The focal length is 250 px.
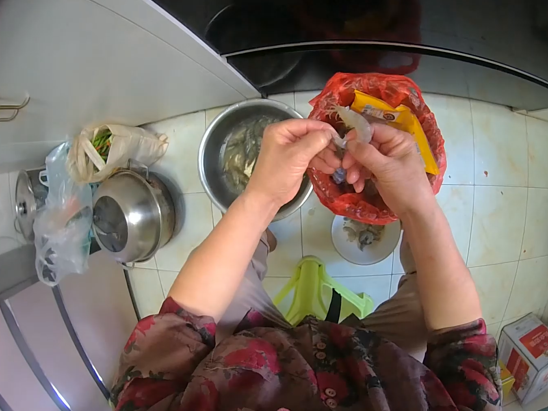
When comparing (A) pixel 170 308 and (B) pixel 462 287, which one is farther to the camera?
(A) pixel 170 308

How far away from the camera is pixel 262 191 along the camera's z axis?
270mm

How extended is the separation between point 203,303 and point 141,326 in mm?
90

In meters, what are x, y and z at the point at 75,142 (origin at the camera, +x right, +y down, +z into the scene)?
(-0.594, -0.195, 0.555)

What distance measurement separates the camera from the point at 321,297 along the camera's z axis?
2.076 feet

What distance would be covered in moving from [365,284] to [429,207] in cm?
59.1

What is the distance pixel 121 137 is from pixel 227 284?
1.803 ft

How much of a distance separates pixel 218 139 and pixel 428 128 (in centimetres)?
55.0

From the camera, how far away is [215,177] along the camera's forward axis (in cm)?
71.9

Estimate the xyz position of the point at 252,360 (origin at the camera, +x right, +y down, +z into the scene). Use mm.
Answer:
(-26, 172, 239)

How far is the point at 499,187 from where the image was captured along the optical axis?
0.60 meters

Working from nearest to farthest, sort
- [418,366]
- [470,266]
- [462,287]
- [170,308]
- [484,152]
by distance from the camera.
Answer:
[418,366], [462,287], [170,308], [484,152], [470,266]

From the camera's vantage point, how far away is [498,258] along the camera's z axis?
629 millimetres

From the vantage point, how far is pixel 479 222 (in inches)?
24.93

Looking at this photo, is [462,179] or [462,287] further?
[462,179]

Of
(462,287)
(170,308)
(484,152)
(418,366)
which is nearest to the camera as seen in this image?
(418,366)

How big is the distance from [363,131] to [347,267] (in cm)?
59.5

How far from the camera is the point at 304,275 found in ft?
2.28

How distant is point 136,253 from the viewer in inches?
25.73

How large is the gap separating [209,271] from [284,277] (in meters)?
0.52

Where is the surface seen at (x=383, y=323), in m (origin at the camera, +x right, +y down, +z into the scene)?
(0.204, 0.220, 0.399)

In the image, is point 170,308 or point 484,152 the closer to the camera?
point 170,308

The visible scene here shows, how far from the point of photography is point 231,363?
22.9 cm
